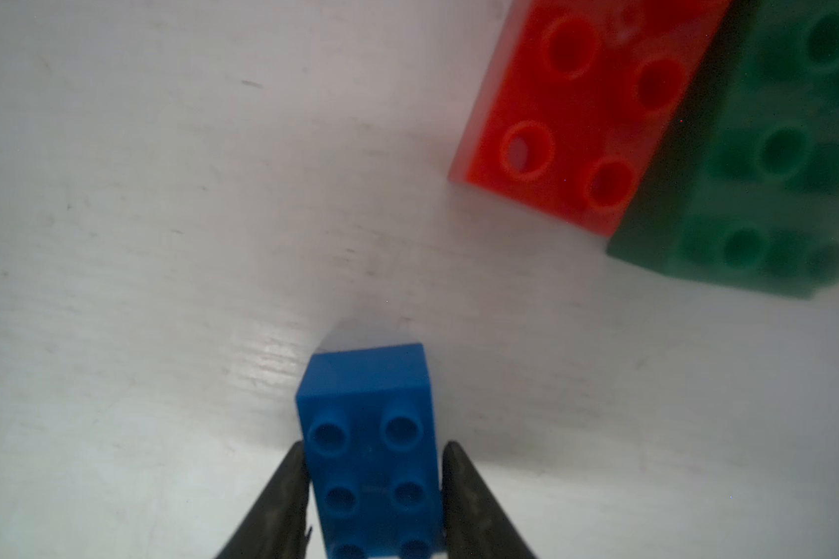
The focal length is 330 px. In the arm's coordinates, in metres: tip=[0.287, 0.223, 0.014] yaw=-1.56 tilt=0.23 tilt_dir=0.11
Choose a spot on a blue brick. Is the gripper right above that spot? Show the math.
Blue brick: at (371, 460)
Going straight down, the gripper lands at: (373, 461)
Offset right in the image ≈ 0.000 m
Offset up in the image ≈ 0.013 m
Image right, in the arm's axes = (cos(yaw), sin(yaw)) = (cos(-1.56), sin(-1.56)) = (0.011, -1.000)
Image up, in the arm's axes = (-sin(yaw), cos(yaw)) = (1.000, 0.011)
Move = offset right × image right + offset up × image up = 0.000 × (0.011, -1.000) + 0.013 × (1.000, 0.011) = (0.013, 0.000) m
New position = tip + move = (0.287, 0.223) + (0.013, 0.000) = (0.300, 0.223) m
Distance to move = √(0.013² + 0.000²) = 0.013 m
Lined up (within 0.02 m)? 0.013 < 0.02, so yes
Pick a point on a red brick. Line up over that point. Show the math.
Red brick: at (577, 103)
Going straight down, the gripper lands at: (373, 461)
Offset right in the image ≈ 0.037 m
Offset up in the image ≈ 0.086 m
Image right, in the arm's axes = (cos(yaw), sin(yaw)) = (cos(-1.56), sin(-1.56)) = (0.011, -1.000)
Image up, in the arm's axes = (-sin(yaw), cos(yaw)) = (1.000, 0.011)
Move = offset right × image right + offset up × image up = 0.037 × (0.011, -1.000) + 0.086 × (1.000, 0.011) = (0.086, -0.036) m
New position = tip + move = (0.287, 0.223) + (0.086, -0.036) = (0.373, 0.187) m
Distance to move = √(0.086² + (-0.036)²) = 0.093 m
Lined up before the move (within 0.02 m)? 0.093 ≥ 0.02, so no
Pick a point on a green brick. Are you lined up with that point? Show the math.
Green brick: at (766, 155)
Going straight down, the gripper lands at: (373, 461)
Offset right in the image ≈ 0.074 m
Offset up in the image ≈ 0.077 m
Image right, in the arm's axes = (cos(yaw), sin(yaw)) = (cos(-1.56), sin(-1.56)) = (0.011, -1.000)
Image up, in the arm's axes = (-sin(yaw), cos(yaw)) = (1.000, 0.011)
Move = offset right × image right + offset up × image up = 0.074 × (0.011, -1.000) + 0.077 × (1.000, 0.011) = (0.078, -0.073) m
New position = tip + move = (0.287, 0.223) + (0.078, -0.073) = (0.365, 0.150) m
Distance to move = √(0.078² + (-0.073)²) = 0.107 m
Lined up (within 0.02 m)? 0.107 ≥ 0.02, so no
